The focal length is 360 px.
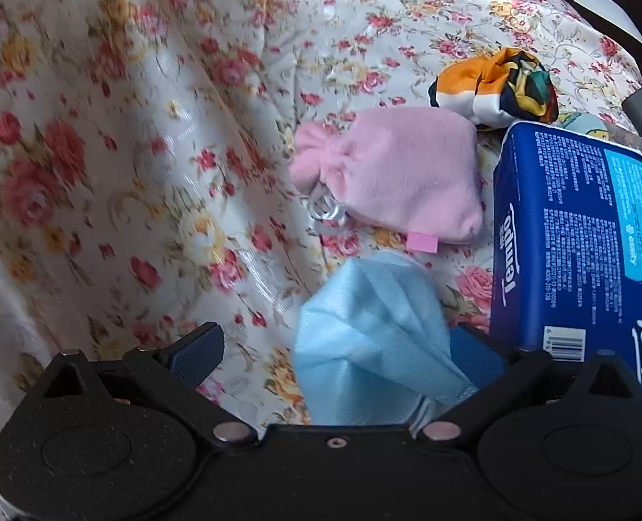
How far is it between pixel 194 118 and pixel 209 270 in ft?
0.262

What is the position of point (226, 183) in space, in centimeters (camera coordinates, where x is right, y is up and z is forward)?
(-4.7, 3.7, 16.9)

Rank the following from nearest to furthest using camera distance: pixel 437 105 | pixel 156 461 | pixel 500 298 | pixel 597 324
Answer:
pixel 156 461
pixel 597 324
pixel 500 298
pixel 437 105

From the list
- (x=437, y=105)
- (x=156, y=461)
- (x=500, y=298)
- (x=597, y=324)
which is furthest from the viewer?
(x=437, y=105)

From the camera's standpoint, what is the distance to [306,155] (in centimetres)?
19.1

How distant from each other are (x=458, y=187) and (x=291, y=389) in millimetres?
128

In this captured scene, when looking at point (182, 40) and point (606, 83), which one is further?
point (606, 83)

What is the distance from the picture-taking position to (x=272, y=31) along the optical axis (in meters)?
0.261

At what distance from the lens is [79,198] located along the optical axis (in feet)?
0.407

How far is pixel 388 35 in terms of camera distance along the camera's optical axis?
0.259 m

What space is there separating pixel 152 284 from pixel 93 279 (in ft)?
0.104

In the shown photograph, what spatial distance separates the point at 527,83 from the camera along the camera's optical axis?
0.469 feet

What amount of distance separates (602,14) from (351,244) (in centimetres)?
73.9

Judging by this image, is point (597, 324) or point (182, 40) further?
point (182, 40)

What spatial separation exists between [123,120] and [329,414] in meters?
0.168

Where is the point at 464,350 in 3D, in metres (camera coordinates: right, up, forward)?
(0.049, -0.032, 0.114)

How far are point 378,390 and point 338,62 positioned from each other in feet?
0.793

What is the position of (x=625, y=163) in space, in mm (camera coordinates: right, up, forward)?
(162, 50, 134)

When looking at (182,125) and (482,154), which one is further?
(482,154)

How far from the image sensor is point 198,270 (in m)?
0.171

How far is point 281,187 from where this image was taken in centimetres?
21.1

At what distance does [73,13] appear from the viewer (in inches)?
4.85

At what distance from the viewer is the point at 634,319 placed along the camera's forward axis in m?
0.109
